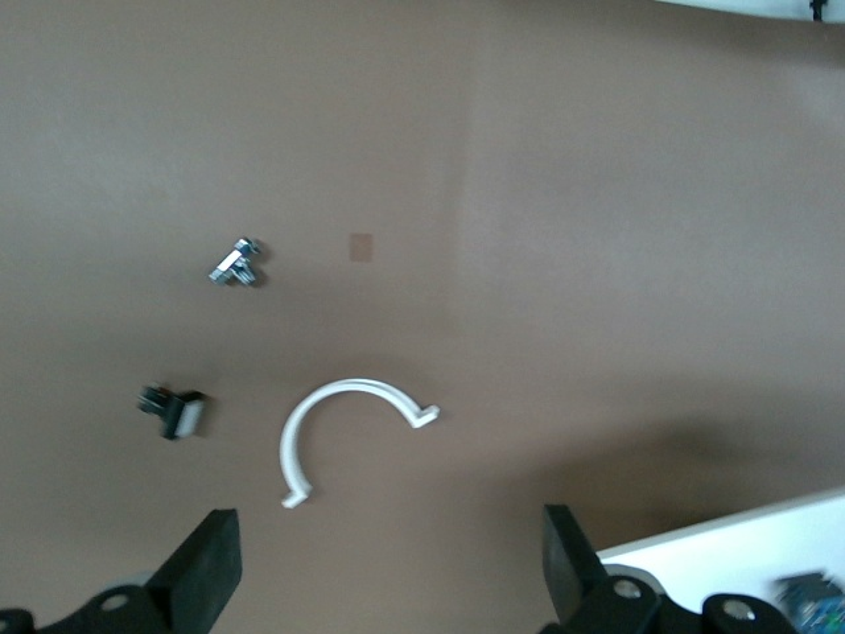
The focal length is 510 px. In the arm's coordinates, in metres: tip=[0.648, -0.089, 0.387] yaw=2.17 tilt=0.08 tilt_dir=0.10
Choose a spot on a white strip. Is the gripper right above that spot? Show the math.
White strip: at (417, 416)
Spot straight below the gripper: (431, 323)
Offset right in the image ≈ -0.015 m
Offset up in the image ≈ -0.099 m
Image right, in the arm's axes = (cos(yaw), sin(yaw)) = (cos(2.17), sin(2.17)) = (-0.564, 0.826)
Image up, in the arm's axes = (-sin(yaw), cos(yaw)) = (-0.826, -0.564)
Move = offset right × image right + offset up × image up = -0.015 × (-0.564, 0.826) + (-0.099) × (-0.826, -0.564) = (0.090, 0.043) m
Goal = tip + move = (0.648, -0.089) + (0.090, 0.043) = (0.738, -0.046) m
Length of the move = √(0.090² + 0.043²) = 0.100 m
Lined up (within 0.02 m)? 0.100 ≥ 0.02, so no
